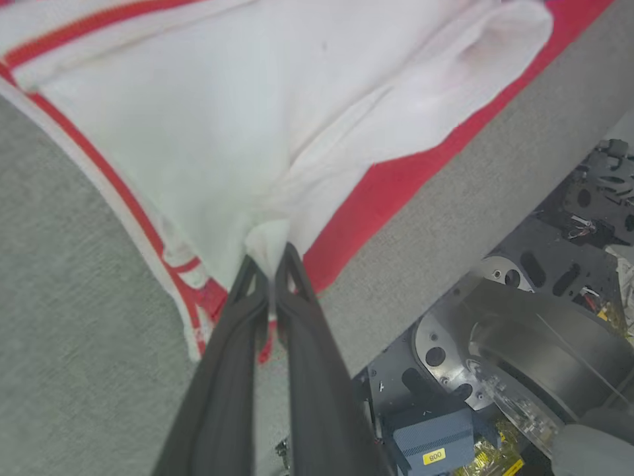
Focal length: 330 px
Quick one: depth of point column 596, row 123?
[A] 0.13 meters
[B] 0.19 meters
[C] 0.27 meters
[D] 0.09 meters
B
What distance separates point column 152, row 317 from the camera?
[A] 0.20 meters
[B] 0.05 meters
[C] 0.08 meters
[D] 0.12 meters
D
I need the actual distance from point column 541, row 90 to point column 152, row 317, not the on-screen one.
[A] 0.21 meters
[B] 0.11 meters
A
For the log: distance between point column 21, row 182 and point column 529, row 157?
[A] 0.23 meters
[B] 0.11 meters
A
Give me the depth of point column 21, row 182.
[A] 0.10 meters
[B] 0.07 meters
[C] 0.14 meters
[D] 0.05 meters
A
